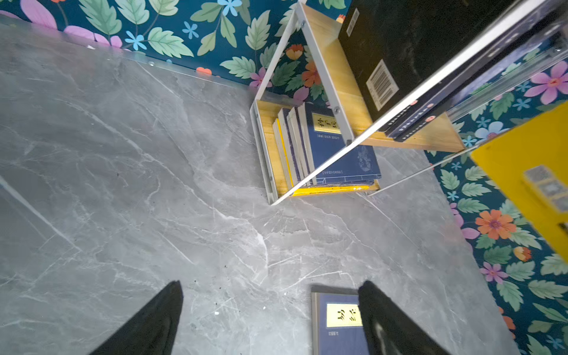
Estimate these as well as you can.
**Question:** With fingertips that can travel 10 centimetres in a straight line, would the gripper manage to reach the yellow title label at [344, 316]?
A) No B) Yes
**Answer:** A

**Question:** Is the gripper's fingertip position past the book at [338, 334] after moving 24 centimetres forward?
A) Yes B) No
**Answer:** A

**Question:** Based on the image, should the gripper go right or left to steer clear of the book?
A) left B) right
**Answer:** A

